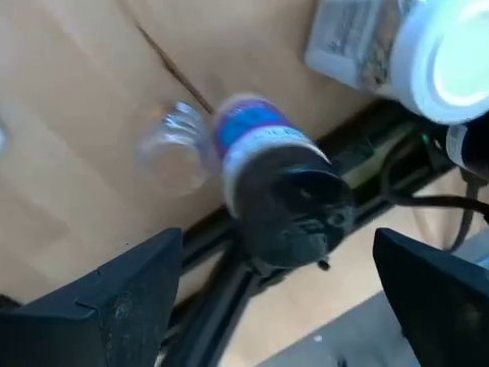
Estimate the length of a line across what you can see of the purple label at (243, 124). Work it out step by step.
Real size ≈ 3.6 cm
Edge pixels: (215, 135), (278, 111)
Size in pixels = √((278 - 215)² + (135 - 111)²) = 67 px
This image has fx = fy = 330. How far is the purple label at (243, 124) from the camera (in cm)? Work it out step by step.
Depth = focal length × real size / size in pixels = 330 × 3.6 / 67 = 17.7 cm
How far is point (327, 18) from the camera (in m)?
0.164
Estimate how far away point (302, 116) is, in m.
0.223
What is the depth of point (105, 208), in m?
0.229
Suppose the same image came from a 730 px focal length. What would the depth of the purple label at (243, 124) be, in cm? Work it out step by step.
Depth = focal length × real size / size in pixels = 730 × 3.6 / 67 = 39.2 cm
